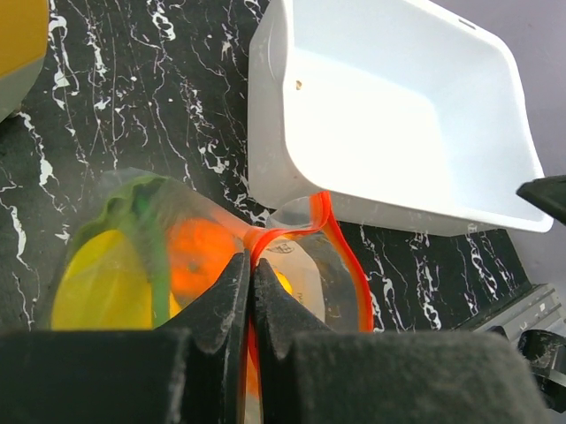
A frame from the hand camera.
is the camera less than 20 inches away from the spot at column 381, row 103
No
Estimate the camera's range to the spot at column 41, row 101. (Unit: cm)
38.5 centimeters
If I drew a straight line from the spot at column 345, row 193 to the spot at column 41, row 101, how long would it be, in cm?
33.0 centimeters
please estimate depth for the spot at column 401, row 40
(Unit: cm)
59.3 centimeters
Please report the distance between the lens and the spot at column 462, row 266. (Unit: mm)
642 millimeters
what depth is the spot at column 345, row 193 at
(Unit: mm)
371 millimeters
